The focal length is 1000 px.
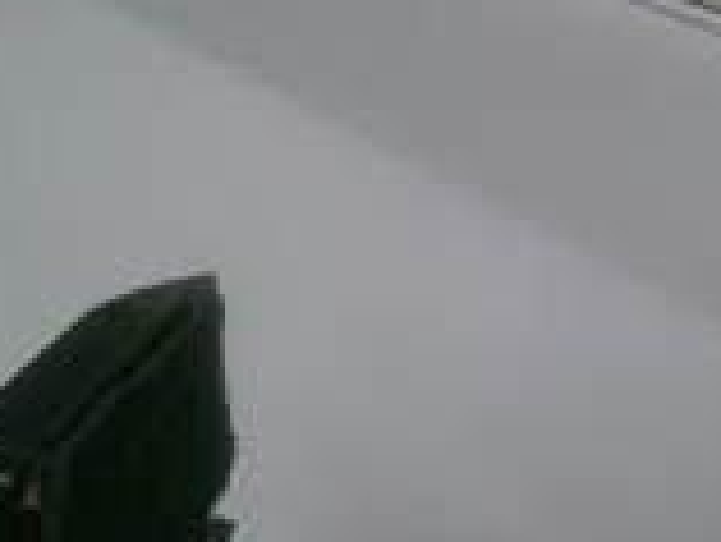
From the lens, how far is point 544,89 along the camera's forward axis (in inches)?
9.82

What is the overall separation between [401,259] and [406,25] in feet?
0.30

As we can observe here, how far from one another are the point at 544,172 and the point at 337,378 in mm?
70

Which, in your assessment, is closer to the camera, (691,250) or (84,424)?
(84,424)

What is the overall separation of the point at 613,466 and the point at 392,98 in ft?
0.41

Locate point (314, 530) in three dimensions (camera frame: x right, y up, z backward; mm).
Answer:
(-8, -46, -178)

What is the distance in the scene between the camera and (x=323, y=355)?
0.20 meters

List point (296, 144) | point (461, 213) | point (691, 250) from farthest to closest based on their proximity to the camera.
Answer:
point (296, 144)
point (461, 213)
point (691, 250)

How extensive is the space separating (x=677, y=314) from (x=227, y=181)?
0.379 ft

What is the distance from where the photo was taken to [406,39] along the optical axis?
10.91 inches

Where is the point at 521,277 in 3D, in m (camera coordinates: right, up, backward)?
(0.034, -0.001, -0.207)

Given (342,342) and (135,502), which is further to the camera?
(342,342)

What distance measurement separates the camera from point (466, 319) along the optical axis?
20.3cm

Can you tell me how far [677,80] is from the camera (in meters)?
0.24

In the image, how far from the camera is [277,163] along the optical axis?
0.827 ft

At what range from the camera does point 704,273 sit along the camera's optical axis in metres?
0.20

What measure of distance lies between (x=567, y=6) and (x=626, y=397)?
132 mm

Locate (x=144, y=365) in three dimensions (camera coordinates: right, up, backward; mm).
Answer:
(-17, -7, -81)

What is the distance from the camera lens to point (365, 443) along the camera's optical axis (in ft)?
0.62

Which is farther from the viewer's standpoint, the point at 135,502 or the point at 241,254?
the point at 241,254

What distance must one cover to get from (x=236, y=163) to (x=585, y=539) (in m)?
0.14

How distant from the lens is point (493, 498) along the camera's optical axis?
0.17 metres

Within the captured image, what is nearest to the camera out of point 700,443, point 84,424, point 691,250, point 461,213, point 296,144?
point 84,424
